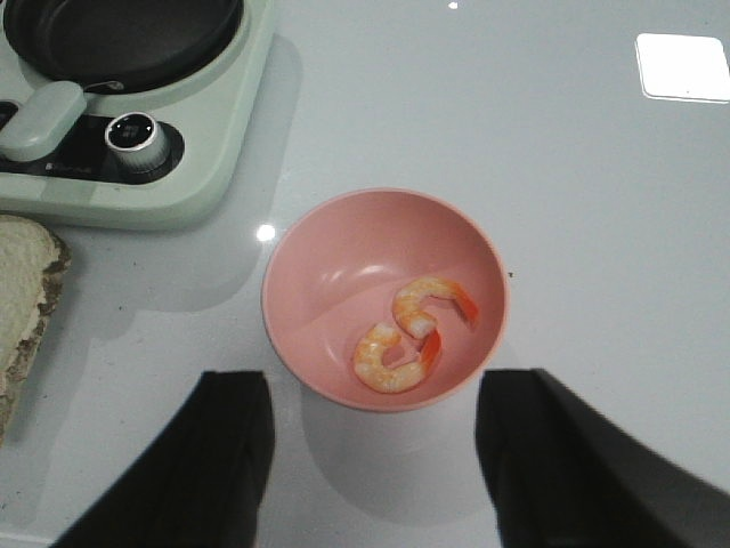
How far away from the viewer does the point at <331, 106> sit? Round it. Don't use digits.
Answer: Eighteen inches
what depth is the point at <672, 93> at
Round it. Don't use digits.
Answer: Eighteen inches
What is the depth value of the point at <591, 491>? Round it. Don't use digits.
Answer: Three inches
